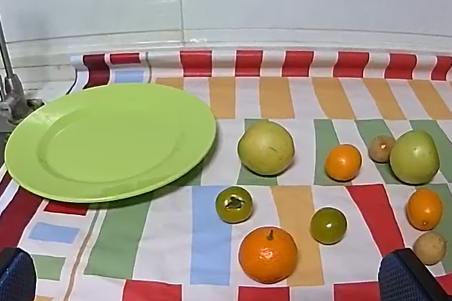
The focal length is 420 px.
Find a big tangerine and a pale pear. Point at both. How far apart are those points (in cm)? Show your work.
Big tangerine: at (268, 255), depth ≈ 26.7 cm
Pale pear: at (265, 148), depth ≈ 36.1 cm
Offset in the image plane ≈ 6.9 cm
Depth offset = 36.1 - 26.7 = 9.4 cm
Total distance = √(offset in the image plane² + depth offset²) = √(6.9² + 9.4²) = 11.7 cm
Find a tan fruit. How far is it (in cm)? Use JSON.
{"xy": [431, 249], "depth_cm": 26.9}
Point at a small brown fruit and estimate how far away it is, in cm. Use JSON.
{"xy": [382, 148], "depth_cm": 37.6}
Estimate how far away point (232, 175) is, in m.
0.385
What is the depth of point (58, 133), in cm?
44.3
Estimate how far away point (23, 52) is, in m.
0.573
